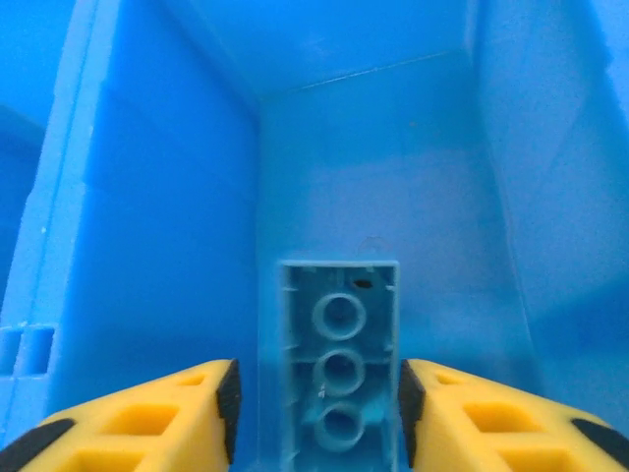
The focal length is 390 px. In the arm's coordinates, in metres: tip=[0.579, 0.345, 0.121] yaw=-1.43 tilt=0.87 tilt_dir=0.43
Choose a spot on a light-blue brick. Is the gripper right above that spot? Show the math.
Light-blue brick: pixel (339, 365)
Going straight down, the gripper lands at: (334, 377)
Error right in the picture ≈ 0.001 m
Error up in the picture ≈ 0.003 m
Picture right, in the arm's axes = (cos(yaw), sin(yaw)) = (cos(-1.43), sin(-1.43)) = (0.140, -0.990)
Picture up, in the arm's axes = (-sin(yaw), cos(yaw)) = (0.990, 0.140)
Move = error right · picture right + error up · picture up = 0.001 · (0.140, -0.990) + 0.003 · (0.990, 0.140) = (0.003, -0.001) m
Goal = tip + move = (0.579, 0.345) + (0.003, -0.001) = (0.582, 0.344) m
Distance to move = √(0.003² + (-0.001)²) = 0.003 m
Lined up (within 0.02 m)? 0.003 < 0.02, so yes
